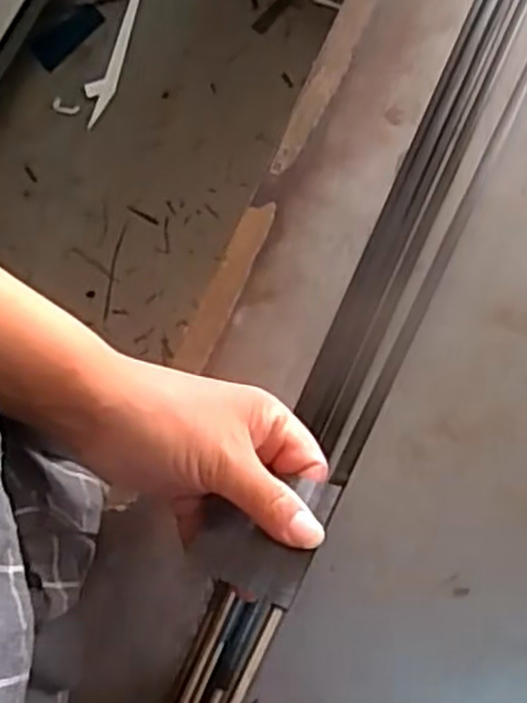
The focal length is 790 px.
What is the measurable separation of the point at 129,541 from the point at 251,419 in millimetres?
117

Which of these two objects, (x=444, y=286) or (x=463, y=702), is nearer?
(x=463, y=702)

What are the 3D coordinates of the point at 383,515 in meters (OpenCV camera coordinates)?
(0.066, 0.090, 0.428)

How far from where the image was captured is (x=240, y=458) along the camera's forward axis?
1.155 feet

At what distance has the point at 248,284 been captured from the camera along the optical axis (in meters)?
0.475

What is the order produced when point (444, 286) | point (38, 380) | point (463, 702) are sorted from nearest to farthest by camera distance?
point (38, 380) → point (463, 702) → point (444, 286)

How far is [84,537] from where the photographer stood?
1.308 ft

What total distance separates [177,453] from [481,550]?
0.184m

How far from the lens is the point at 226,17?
156.7 centimetres

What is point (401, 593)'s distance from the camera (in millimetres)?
418

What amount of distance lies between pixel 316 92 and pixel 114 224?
98.5cm

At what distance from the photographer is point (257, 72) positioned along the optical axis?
1.507m

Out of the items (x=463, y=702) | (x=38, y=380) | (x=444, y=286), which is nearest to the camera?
(x=38, y=380)

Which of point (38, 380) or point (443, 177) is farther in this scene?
point (443, 177)

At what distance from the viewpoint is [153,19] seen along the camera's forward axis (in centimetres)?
158.0

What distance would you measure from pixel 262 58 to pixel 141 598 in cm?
128.8

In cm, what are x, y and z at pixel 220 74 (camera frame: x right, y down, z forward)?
(-7.6, -51.4, 151.6)

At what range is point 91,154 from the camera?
148.5cm

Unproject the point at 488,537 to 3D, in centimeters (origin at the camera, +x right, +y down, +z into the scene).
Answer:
(12.4, 10.3, 42.3)

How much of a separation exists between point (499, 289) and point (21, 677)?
32.5 cm

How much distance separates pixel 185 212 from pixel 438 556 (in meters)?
1.090

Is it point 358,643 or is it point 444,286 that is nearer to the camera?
point 358,643

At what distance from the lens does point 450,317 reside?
456mm
